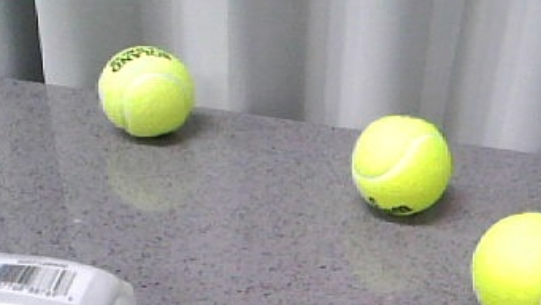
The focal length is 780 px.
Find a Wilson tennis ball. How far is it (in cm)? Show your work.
Pixel: (400, 161)
Edges: (352, 165), (451, 165)
Apparent size = 451 − 352 = 99 px
Physical size ≈ 6.6 cm
Distance = focal length × physical size / apparent size = 780 × 6.6 / 99 = 52.0 cm
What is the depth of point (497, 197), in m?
0.577
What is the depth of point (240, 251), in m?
0.481
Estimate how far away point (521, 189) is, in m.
0.590
